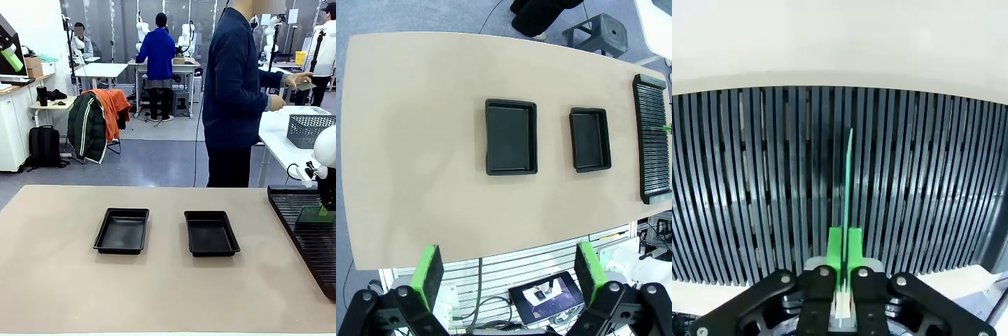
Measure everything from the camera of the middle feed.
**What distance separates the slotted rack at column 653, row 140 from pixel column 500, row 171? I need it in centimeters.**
61.5 cm.

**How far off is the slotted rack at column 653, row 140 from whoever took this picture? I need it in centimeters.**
83.8 cm.

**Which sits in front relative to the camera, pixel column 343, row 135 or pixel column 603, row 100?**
Pixel column 343, row 135.

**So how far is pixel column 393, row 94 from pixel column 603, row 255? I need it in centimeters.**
94.8 cm.

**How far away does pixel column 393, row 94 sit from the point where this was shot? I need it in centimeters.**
55.4 cm.

